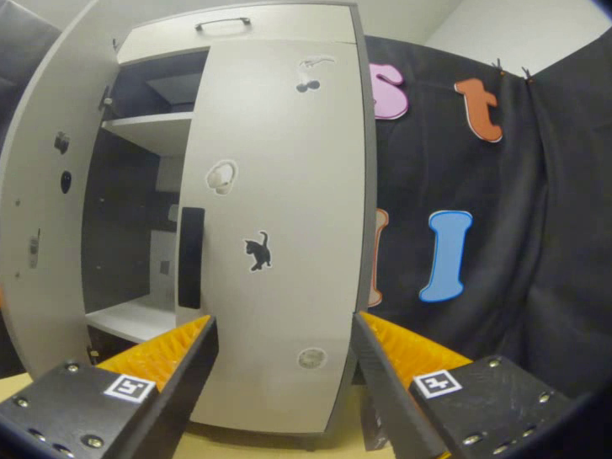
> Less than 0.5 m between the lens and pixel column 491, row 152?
no
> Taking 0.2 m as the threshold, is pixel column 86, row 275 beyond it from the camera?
yes
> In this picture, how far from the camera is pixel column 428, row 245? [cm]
about 76.8 cm
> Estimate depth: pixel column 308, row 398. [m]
about 0.380 m
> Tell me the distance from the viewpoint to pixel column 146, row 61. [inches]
about 14.3 in
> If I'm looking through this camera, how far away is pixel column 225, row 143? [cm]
about 36.4 cm
